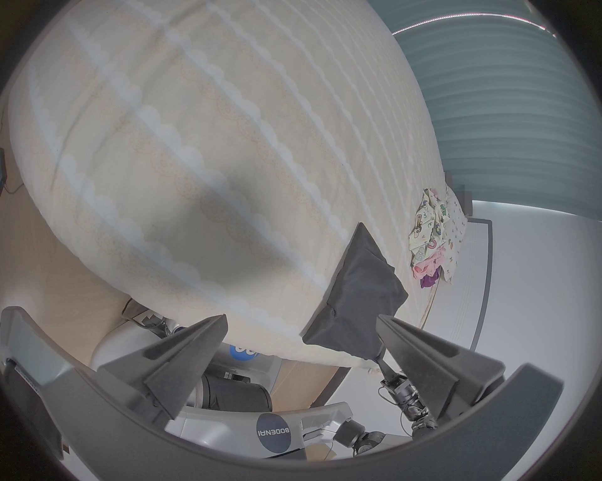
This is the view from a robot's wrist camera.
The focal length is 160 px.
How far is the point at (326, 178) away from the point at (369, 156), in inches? about 5.1 inches
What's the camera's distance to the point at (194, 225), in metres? about 0.119 metres
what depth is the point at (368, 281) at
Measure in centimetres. about 25.0 centimetres
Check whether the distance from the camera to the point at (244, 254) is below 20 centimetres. yep
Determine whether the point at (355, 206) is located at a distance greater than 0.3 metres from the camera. nope
